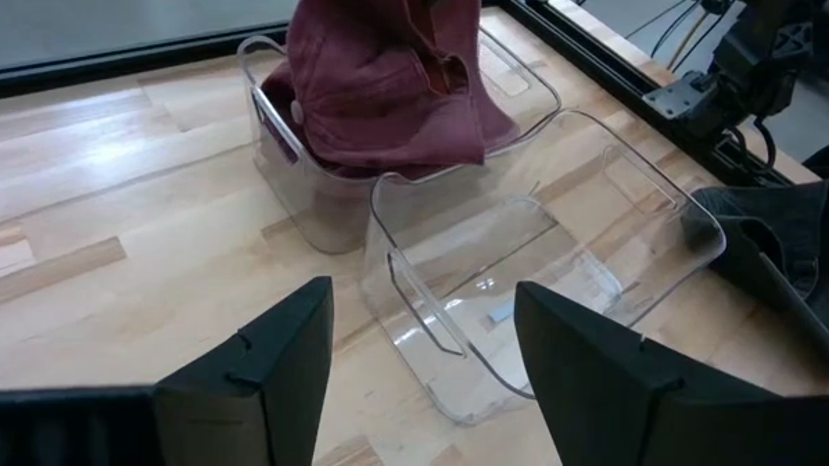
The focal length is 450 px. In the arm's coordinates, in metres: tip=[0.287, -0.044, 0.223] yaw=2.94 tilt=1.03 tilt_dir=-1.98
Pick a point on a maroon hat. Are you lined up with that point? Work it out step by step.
Maroon hat: at (374, 90)
Spot straight below the gripper: (290, 457)
Error right in the picture ≈ 0.018 m
Error up in the picture ≈ 0.238 m
Picture right, in the arm's axes = (cos(yaw), sin(yaw)) = (cos(2.94), sin(2.94)) = (-0.980, 0.200)
Picture up, in the arm's axes = (-sin(yaw), cos(yaw)) = (-0.200, -0.980)
Move = error right × picture right + error up × picture up = 0.018 × (-0.980, 0.200) + 0.238 × (-0.200, -0.980) = (-0.065, -0.230) m
Target = tip + move = (0.287, -0.044) + (-0.065, -0.230) = (0.222, -0.274) m
Distance to move = √((-0.065)² + (-0.230)²) = 0.239 m
Lined up (within 0.02 m)? 0.239 ≥ 0.02, so no
